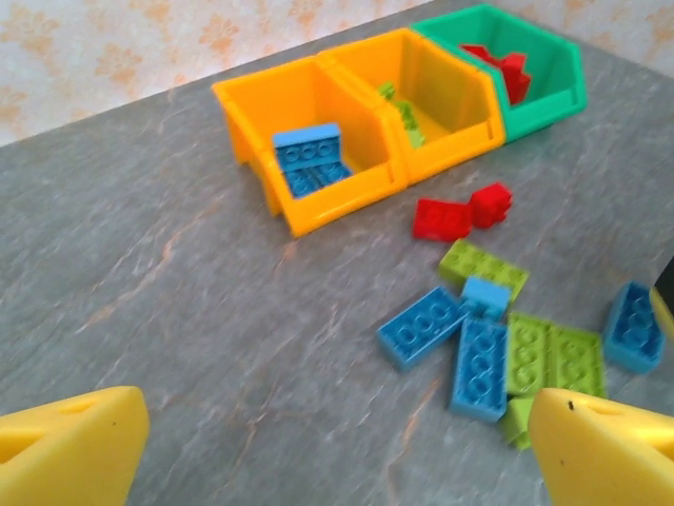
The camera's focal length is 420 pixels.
**Which side of centre would the blue lego at (478, 395) appear on in a copy of this photo wrongly mirrored left-to-right twice, left or right? Format: JSON**
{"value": "right"}

**Would a sideways shift to the camera's left take the gripper away from or toward the blue brick at (429, 322)? Format: JSON**
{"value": "away from"}

